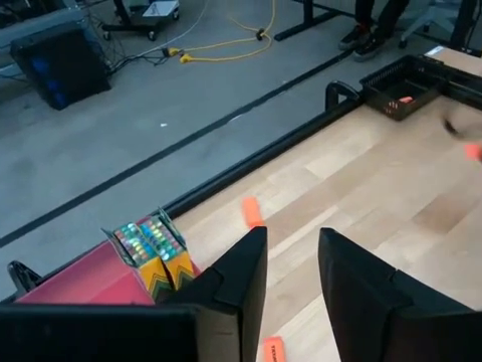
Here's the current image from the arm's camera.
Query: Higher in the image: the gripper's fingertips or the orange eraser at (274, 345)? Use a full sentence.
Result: In the image, the gripper's fingertips appear higher than the orange eraser at (274, 345).
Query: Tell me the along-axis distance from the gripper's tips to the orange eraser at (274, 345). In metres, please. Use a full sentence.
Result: The fingertips would come level with the orange eraser at (274, 345) after a forward move of 0.19 m.
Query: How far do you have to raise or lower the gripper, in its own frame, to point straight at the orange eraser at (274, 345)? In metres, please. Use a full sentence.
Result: The gripper's vertical error to the orange eraser at (274, 345), expressed in its own frame, is 0.25 m down.
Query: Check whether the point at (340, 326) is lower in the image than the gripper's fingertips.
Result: Yes.
